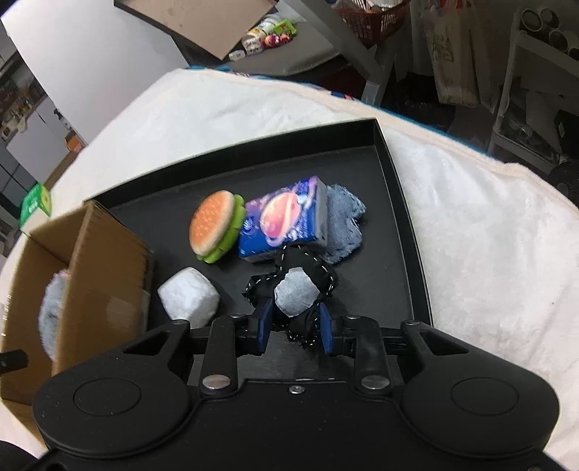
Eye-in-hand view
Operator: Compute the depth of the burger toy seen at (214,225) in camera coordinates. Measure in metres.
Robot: 0.201 m
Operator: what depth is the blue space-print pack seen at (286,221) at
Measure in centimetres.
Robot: 18.5 cm
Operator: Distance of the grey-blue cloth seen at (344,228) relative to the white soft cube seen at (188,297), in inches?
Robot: 4.9 in
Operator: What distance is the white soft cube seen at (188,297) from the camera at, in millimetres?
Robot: 182 mm
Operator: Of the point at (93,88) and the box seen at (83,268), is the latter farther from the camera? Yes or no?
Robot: no
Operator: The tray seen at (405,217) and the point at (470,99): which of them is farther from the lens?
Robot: the point at (470,99)
